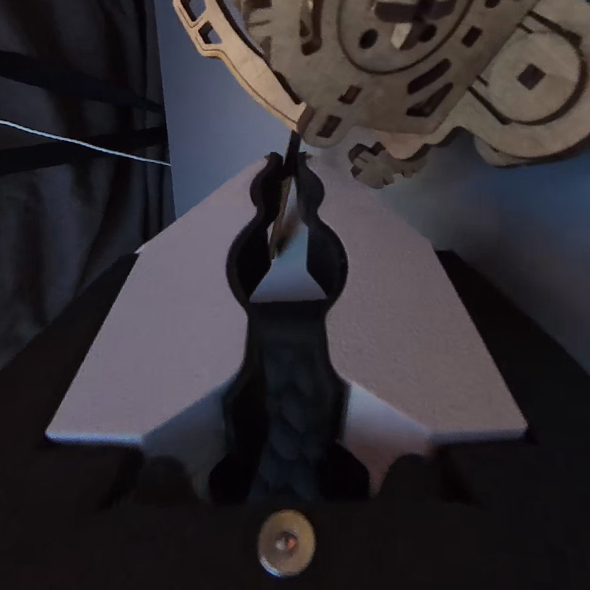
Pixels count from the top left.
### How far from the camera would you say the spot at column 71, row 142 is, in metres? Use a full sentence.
Seen from the camera, the spot at column 71, row 142 lies at a depth of 0.274m.

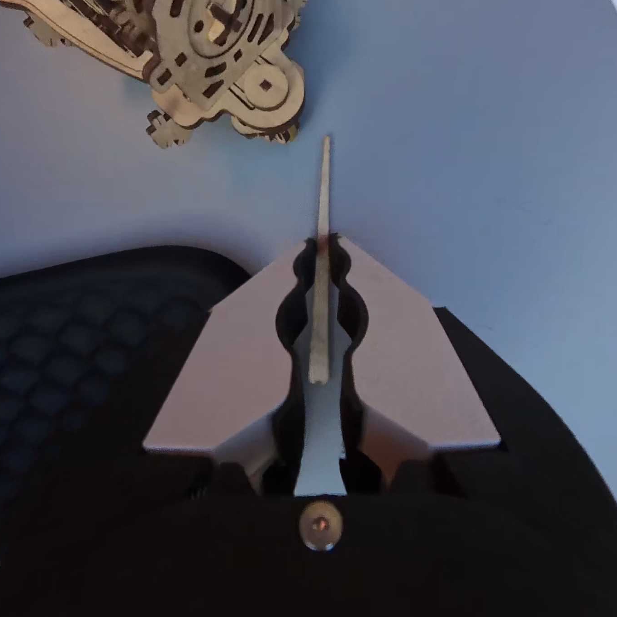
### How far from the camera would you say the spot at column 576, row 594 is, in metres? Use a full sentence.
Seen from the camera, the spot at column 576, row 594 lies at a depth of 0.046m.

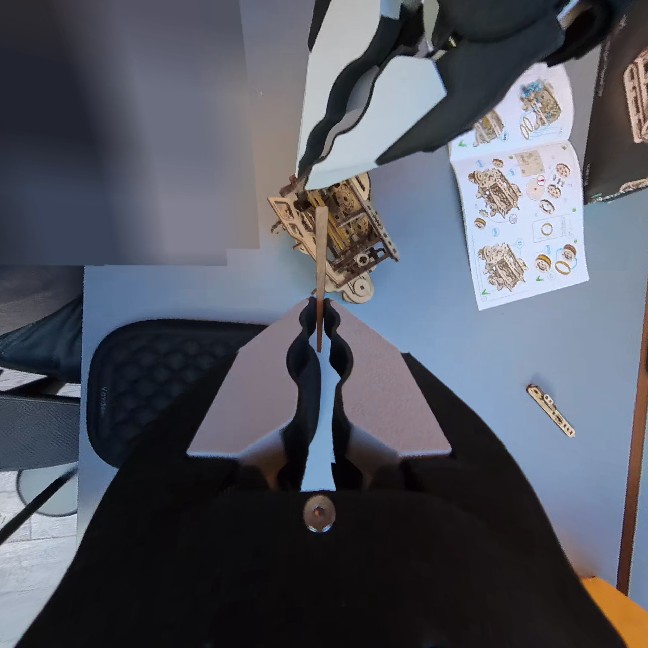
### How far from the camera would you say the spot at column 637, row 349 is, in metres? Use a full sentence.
Seen from the camera, the spot at column 637, row 349 lies at a depth of 0.321m.

